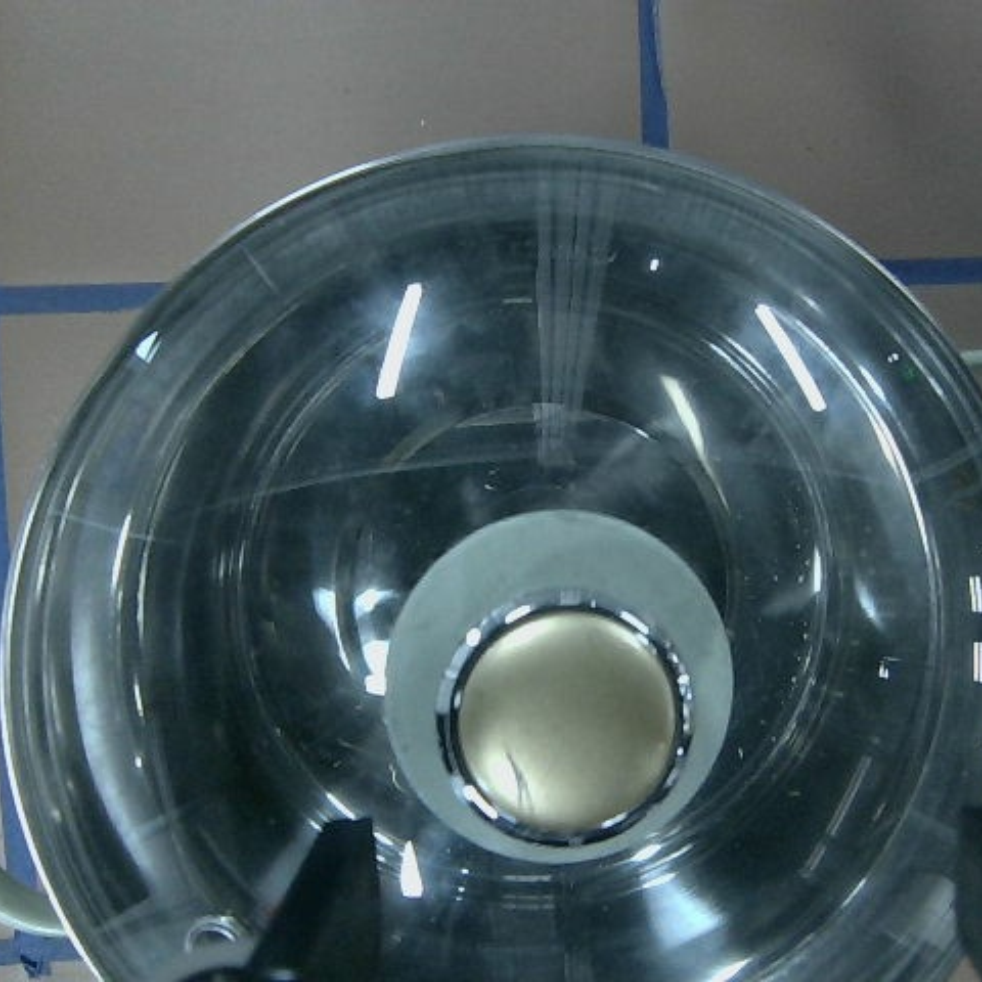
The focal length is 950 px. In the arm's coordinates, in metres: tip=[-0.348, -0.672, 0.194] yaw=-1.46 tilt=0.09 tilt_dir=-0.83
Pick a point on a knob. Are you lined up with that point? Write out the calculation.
Knob: pixel (565, 715)
Spot straight below the gripper: (656, 825)
Gap right in the image: about -0.016 m
Gap up in the image: about 0.020 m
Image right, in the arm's axes = (cos(yaw), sin(yaw)) = (cos(-1.46), sin(-1.46)) = (0.111, -0.994)
Image up, in the arm's axes = (-sin(yaw), cos(yaw)) = (0.994, 0.111)
Move = gap right * image right + gap up * image up = -0.016 * (0.111, -0.994) + 0.020 * (0.994, 0.111) = (0.018, 0.018) m
Target = tip + move = (-0.348, -0.672) + (0.018, 0.018) = (-0.330, -0.654) m
Distance to move = sqrt(0.018^2 + 0.018^2) = 0.025 m
Lined up (within 0.02 m)? 0.025 >= 0.02, so no
